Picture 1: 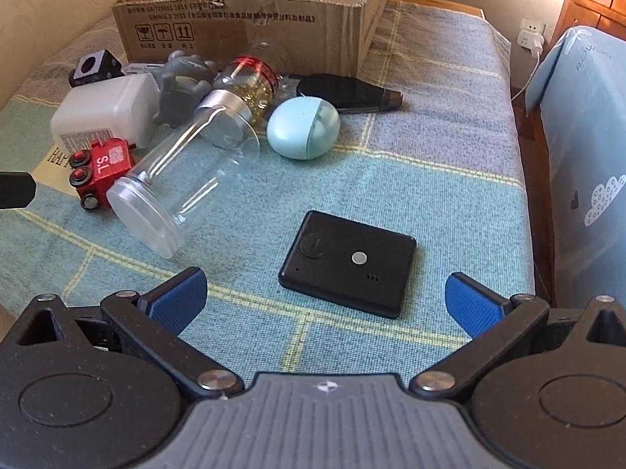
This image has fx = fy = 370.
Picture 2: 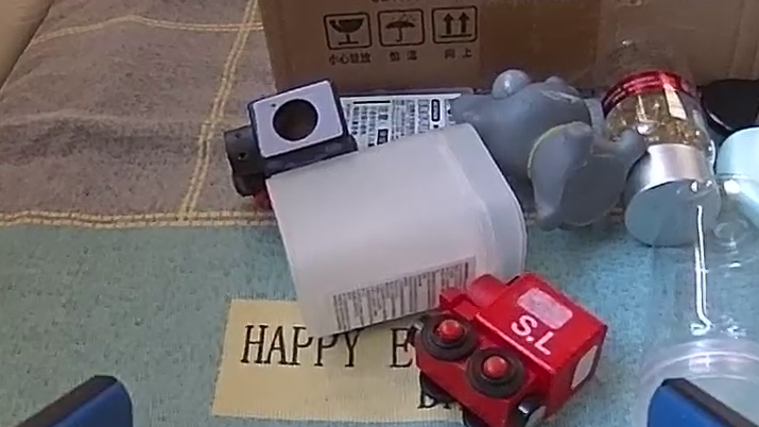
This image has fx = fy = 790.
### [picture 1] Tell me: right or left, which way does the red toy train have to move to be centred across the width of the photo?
right

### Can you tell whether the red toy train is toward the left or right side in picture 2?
right

